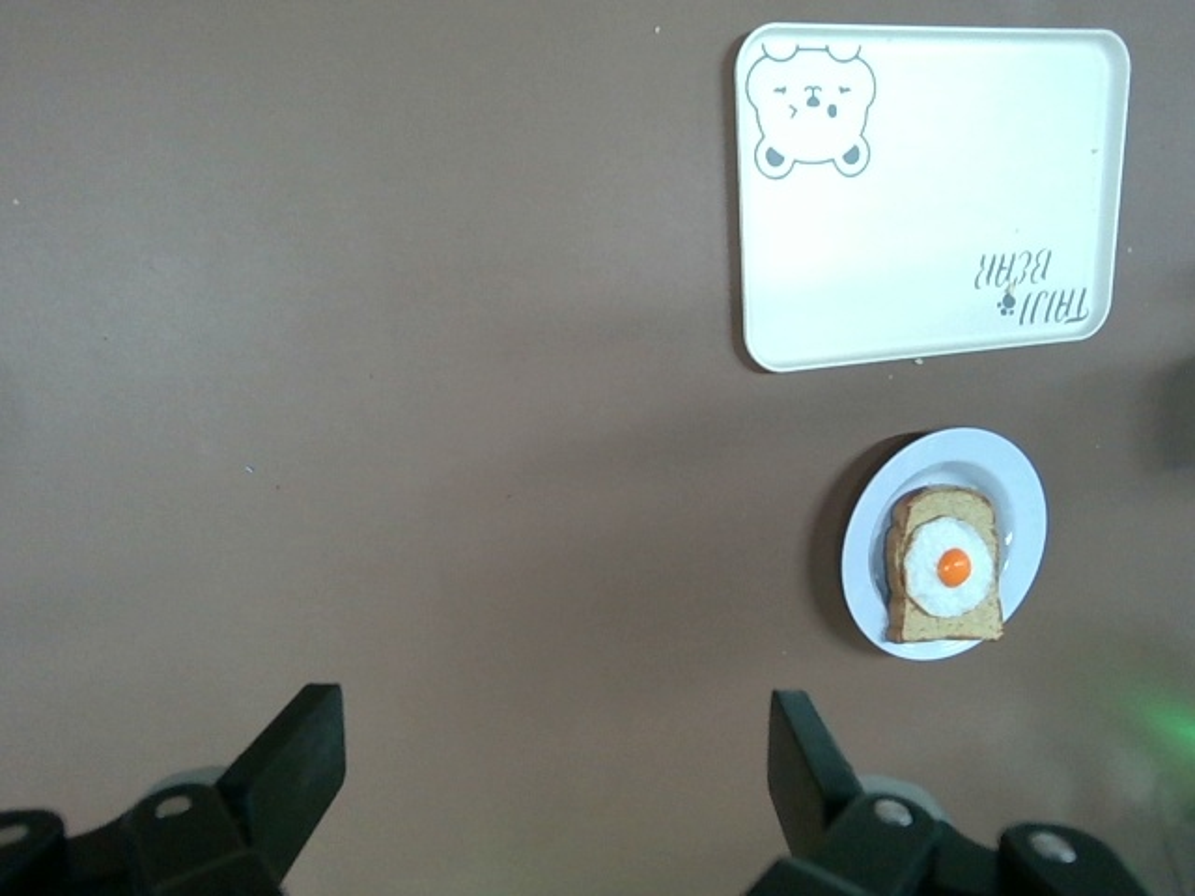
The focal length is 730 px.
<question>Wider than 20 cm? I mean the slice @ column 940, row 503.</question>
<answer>No.</answer>
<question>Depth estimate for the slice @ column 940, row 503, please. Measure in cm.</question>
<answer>63.1</answer>
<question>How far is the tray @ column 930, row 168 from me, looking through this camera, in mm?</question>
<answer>615</answer>
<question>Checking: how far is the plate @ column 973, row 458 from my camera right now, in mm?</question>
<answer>644</answer>
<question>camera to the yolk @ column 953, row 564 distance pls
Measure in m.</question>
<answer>0.641</answer>
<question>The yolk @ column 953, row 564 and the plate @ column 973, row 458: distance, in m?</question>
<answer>0.097</answer>
